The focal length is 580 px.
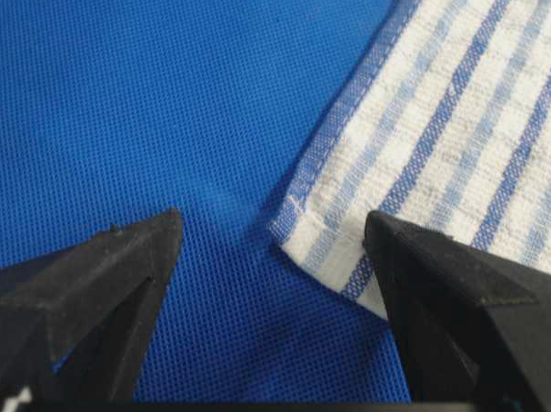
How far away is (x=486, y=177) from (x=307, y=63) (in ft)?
0.210

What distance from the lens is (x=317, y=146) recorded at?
172 mm

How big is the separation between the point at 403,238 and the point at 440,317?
28mm

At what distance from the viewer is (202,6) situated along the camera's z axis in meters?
0.187

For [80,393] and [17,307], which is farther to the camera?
[80,393]

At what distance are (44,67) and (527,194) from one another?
0.151m

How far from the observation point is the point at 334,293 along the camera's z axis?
0.162 m

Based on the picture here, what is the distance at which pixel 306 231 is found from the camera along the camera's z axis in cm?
16.3

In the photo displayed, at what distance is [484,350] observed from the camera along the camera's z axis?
0.297 feet

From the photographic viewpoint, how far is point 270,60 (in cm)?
18.1

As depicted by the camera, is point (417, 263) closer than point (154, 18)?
Yes

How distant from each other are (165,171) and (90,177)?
22mm

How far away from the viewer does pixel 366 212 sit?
165 millimetres

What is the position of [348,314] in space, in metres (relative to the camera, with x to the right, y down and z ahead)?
(0.020, 0.030, 0.160)

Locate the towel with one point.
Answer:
(459, 110)

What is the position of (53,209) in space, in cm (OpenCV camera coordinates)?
(-6.4, 0.1, 16.5)

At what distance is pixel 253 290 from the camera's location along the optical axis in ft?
0.529

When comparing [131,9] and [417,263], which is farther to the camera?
[131,9]
